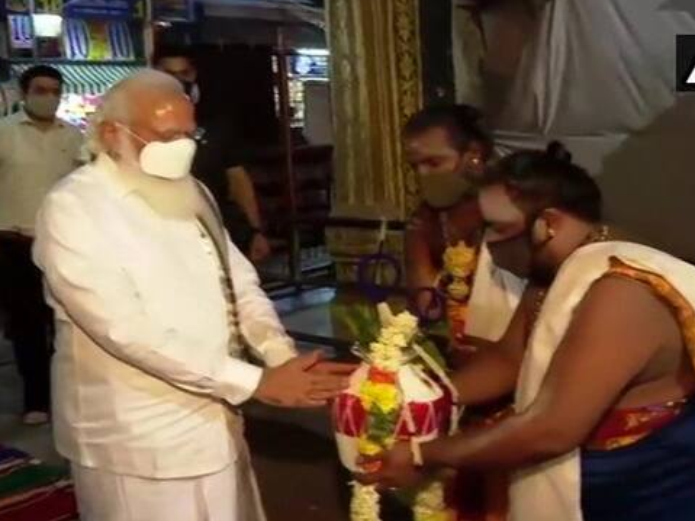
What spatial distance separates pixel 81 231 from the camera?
2132 mm

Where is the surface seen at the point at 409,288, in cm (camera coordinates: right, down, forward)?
(18, 8, 298)

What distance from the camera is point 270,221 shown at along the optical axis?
7.76 m

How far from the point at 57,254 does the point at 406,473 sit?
844 millimetres

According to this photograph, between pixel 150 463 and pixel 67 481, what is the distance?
1197 millimetres

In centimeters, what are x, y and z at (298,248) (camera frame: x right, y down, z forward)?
(-30, -7, 644)

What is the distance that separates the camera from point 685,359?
1.96 meters

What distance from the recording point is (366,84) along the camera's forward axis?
17.7 ft

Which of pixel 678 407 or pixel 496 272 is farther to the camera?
pixel 496 272

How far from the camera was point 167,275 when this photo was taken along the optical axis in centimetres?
218

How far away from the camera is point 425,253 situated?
9.42ft

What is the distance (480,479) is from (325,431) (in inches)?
86.7

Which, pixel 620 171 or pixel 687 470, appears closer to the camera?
pixel 687 470

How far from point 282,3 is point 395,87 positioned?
906 centimetres

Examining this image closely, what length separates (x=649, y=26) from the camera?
4630mm

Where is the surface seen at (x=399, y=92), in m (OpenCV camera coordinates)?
(0.26, -0.85, 5.34)

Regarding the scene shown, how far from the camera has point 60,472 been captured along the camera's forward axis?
3.38 m

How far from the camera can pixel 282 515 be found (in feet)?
12.4

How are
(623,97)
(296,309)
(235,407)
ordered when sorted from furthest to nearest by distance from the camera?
(296,309), (623,97), (235,407)

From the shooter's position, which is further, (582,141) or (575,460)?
(582,141)

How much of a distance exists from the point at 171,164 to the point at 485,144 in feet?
3.04

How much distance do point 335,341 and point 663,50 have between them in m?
1.99

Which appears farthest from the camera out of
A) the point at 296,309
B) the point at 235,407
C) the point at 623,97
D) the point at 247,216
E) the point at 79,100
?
the point at 79,100
